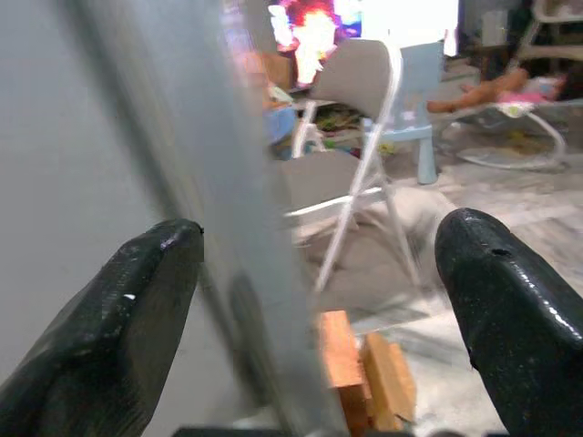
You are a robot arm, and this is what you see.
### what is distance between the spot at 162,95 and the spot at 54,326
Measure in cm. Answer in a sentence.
The distance is about 8.2 centimetres.

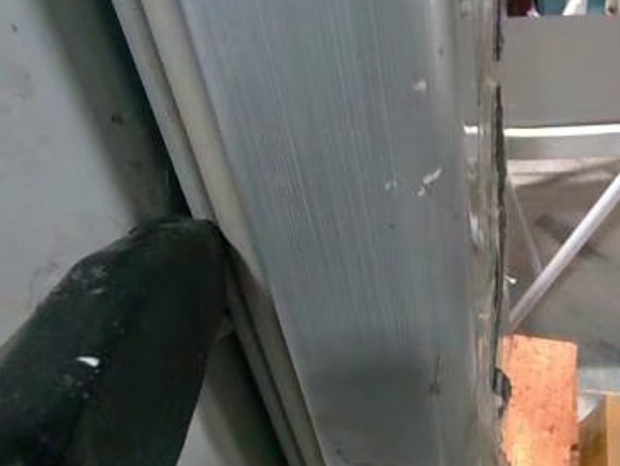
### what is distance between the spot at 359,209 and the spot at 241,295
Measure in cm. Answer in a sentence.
The distance is about 2.5 centimetres.

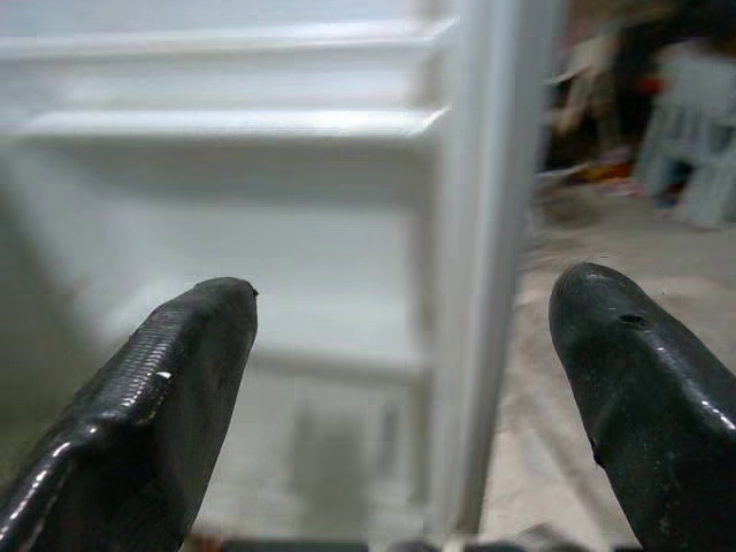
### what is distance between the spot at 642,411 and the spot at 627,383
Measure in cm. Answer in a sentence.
The distance is about 0.5 centimetres.

